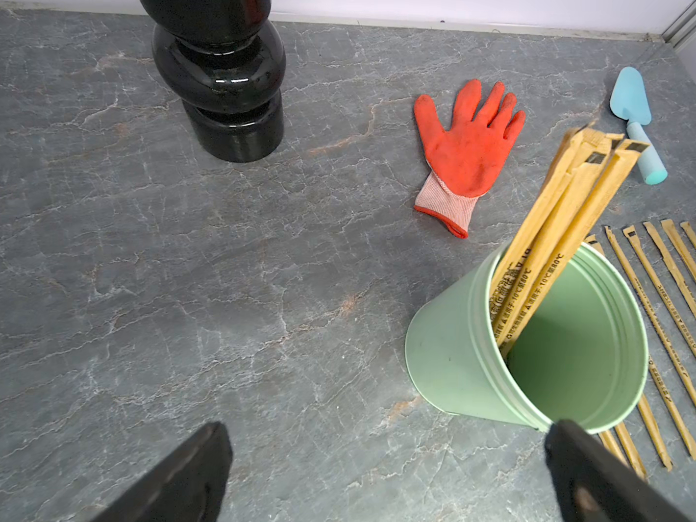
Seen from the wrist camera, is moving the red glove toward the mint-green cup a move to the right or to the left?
right
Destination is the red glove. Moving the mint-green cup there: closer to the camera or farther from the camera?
farther
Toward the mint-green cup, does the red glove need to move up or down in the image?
down
